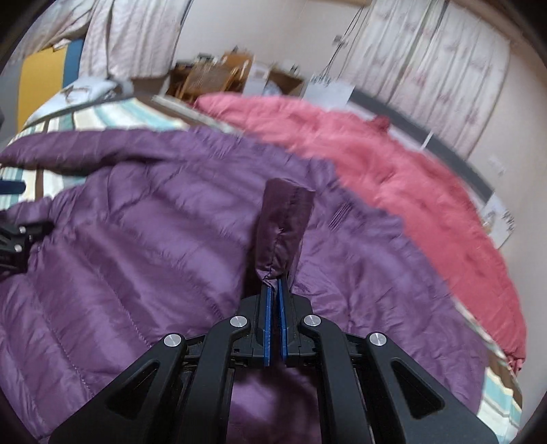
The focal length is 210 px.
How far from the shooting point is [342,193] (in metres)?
0.289

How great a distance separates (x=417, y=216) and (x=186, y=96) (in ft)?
5.104

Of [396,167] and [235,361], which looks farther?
[396,167]

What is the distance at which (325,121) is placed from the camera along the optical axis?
769 mm

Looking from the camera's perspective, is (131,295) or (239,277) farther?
(239,277)

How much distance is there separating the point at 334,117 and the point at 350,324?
3.204ft

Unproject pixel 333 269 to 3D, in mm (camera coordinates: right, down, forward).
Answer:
(53, 36, 180)

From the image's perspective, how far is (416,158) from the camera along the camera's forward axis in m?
1.396

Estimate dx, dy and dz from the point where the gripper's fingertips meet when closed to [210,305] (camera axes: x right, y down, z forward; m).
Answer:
(-0.039, 0.010, -0.011)

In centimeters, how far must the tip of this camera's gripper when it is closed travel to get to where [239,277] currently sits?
2.7

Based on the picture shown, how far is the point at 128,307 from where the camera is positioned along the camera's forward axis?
9.4cm

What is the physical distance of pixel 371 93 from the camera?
1712 millimetres

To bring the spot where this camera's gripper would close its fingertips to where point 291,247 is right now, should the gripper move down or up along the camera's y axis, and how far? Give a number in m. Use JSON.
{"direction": "up", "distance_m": 0.026}

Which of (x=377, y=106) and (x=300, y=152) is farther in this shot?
(x=377, y=106)

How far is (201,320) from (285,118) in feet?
2.417

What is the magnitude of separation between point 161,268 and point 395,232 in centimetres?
28.9

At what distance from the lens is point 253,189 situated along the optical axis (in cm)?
22.3

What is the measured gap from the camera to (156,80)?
4.184ft

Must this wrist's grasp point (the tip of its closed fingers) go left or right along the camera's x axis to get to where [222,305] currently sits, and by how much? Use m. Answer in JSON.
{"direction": "left", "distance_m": 0.033}

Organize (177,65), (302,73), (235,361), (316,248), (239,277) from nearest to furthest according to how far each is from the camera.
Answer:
(235,361)
(239,277)
(316,248)
(177,65)
(302,73)

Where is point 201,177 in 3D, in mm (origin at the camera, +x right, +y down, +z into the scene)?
(-76, -55, 210)

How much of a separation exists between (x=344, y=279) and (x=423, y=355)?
0.379ft

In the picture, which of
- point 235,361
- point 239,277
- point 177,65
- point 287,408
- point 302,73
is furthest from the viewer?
point 302,73

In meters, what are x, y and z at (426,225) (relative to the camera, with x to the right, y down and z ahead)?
(0.395, -0.009, 0.443)

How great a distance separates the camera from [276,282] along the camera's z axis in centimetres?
11.2

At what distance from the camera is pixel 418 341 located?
14.5 cm

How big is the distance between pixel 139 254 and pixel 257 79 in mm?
2122
